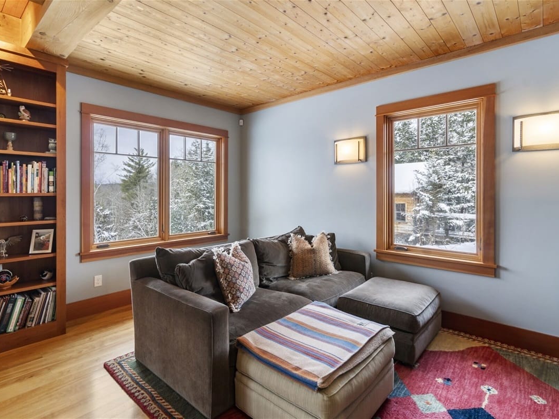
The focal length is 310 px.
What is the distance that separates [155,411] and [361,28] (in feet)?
9.96

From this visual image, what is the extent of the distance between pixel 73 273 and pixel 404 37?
150 inches

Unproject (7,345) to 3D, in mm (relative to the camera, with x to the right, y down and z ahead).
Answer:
(-2202, 1104, 2465)

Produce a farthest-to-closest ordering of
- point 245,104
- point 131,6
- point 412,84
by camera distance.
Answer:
point 245,104, point 412,84, point 131,6

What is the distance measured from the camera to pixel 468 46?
277 cm

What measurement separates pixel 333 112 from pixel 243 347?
289 cm

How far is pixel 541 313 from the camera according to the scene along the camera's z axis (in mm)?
2522

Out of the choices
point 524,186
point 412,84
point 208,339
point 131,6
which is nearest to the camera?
point 208,339

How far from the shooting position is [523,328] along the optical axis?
8.53 ft

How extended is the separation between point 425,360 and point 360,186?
1817 mm

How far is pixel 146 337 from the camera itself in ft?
7.15

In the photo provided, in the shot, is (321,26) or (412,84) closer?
(321,26)

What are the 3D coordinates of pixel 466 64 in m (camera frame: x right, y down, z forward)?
(1.68, -1.30, 2.80)

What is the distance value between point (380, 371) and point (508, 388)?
1025 millimetres

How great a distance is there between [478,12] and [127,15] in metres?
2.55

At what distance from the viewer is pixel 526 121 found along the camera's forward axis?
2.51 meters

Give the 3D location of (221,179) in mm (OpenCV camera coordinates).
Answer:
(-867, -440, 4576)

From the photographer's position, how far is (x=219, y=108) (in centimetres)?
444

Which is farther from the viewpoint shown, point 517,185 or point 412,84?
point 412,84

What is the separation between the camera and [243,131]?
4.78m

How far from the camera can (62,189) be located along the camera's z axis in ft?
8.97

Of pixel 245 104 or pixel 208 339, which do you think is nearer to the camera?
pixel 208 339

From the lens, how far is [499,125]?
2.66 meters
